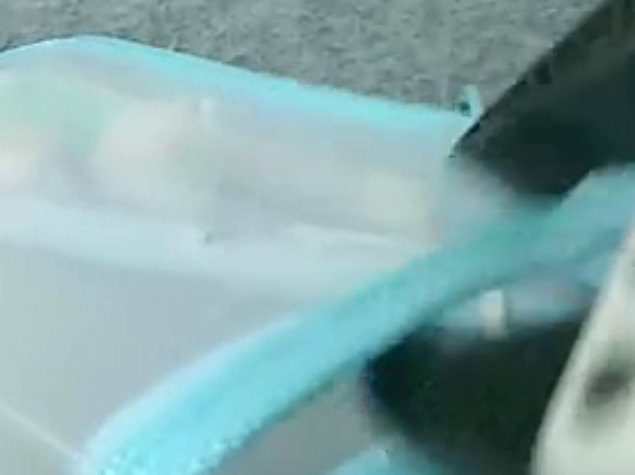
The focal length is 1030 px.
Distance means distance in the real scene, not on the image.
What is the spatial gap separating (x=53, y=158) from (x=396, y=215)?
3.33 inches

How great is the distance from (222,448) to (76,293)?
0.343 feet

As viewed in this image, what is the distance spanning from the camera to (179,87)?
25.6 centimetres

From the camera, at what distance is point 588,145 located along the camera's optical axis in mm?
157

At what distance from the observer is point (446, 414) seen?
0.128 metres

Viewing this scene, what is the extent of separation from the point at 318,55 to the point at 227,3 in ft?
0.133

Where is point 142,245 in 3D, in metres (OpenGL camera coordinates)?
(-0.037, -0.001, -0.220)

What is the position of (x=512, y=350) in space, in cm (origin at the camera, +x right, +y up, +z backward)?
(2.3, -1.4, -12.6)

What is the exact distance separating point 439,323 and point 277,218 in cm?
9.0

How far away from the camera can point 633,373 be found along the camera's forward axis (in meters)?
0.091

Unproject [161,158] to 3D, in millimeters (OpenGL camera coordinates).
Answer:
(-36, 18, -240)

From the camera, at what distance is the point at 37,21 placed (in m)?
0.334

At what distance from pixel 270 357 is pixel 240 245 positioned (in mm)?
94

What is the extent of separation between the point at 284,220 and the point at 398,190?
0.025m

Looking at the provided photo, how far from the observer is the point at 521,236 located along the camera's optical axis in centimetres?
14.9

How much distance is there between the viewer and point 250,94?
0.250 m

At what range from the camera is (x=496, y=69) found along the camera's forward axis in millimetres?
293

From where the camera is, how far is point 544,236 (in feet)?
0.495
